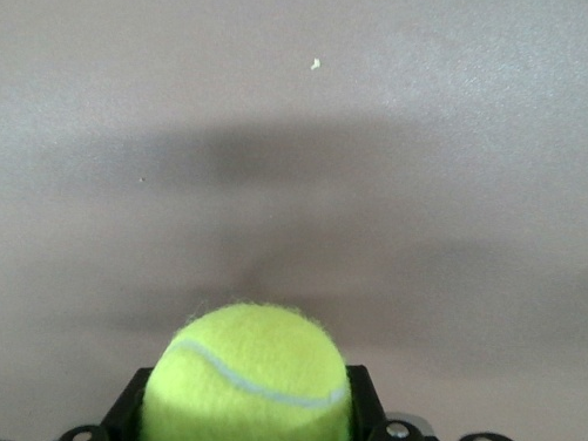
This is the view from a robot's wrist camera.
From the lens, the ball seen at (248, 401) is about 113 millimeters away.
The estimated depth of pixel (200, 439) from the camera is 111 millimeters.
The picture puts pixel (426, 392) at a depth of 234 millimeters.
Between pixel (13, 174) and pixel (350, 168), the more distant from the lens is pixel (13, 174).
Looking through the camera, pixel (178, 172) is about 233 millimeters away.
